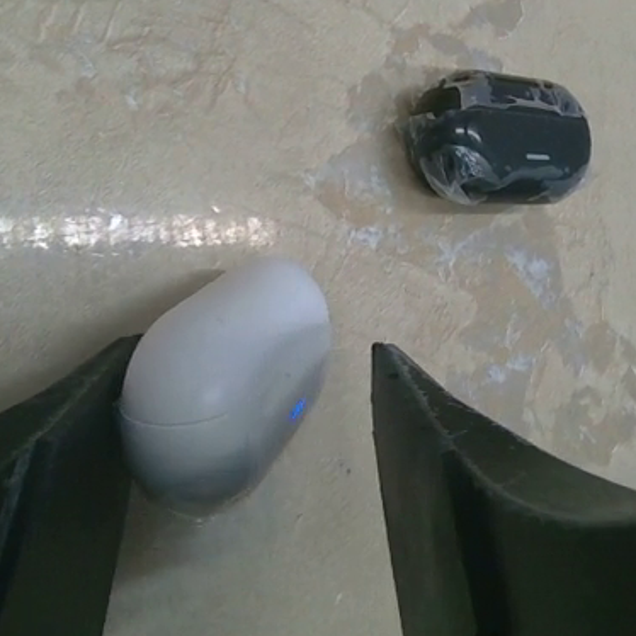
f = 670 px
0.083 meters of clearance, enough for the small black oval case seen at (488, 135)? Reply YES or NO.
YES
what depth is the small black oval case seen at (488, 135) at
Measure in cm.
18.4 centimeters
